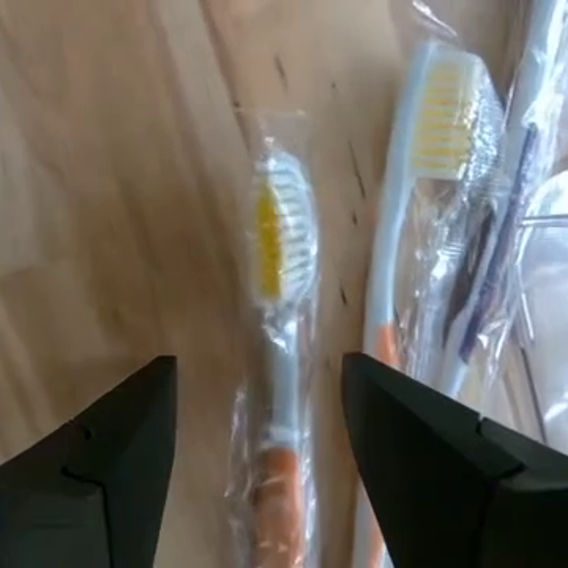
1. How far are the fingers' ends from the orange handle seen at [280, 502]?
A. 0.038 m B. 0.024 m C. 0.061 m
A
